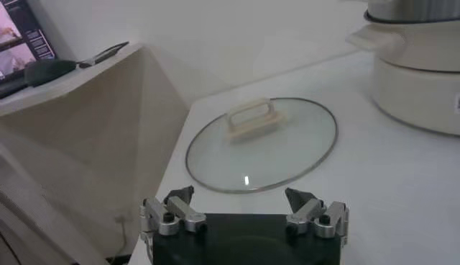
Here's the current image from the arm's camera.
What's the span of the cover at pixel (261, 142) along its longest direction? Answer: 10.7 inches
